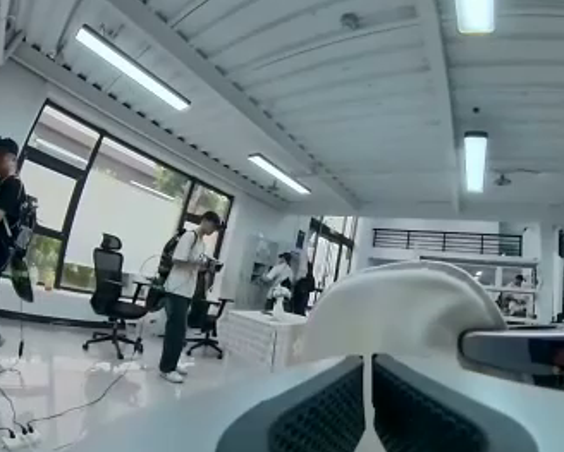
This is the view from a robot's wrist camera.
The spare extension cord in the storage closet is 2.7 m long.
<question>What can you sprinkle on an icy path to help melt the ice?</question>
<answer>Salt.</answer>
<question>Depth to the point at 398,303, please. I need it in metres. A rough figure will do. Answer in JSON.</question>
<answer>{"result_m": 0.2}</answer>
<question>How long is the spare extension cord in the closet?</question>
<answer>The spare extension cord is 2.7 m long.</answer>
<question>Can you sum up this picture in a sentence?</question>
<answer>A gripper's dark ridged jaws point into a bright, white room with large windows, black office chairs, and several people standing around.</answer>
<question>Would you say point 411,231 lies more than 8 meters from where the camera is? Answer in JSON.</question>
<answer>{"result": false}</answer>
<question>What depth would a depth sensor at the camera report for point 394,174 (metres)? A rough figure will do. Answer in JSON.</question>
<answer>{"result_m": 3.1}</answer>
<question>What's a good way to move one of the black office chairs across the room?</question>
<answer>Roll it by its backrest.</answer>
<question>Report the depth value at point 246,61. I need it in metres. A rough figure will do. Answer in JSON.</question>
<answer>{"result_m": 2.0}</answer>
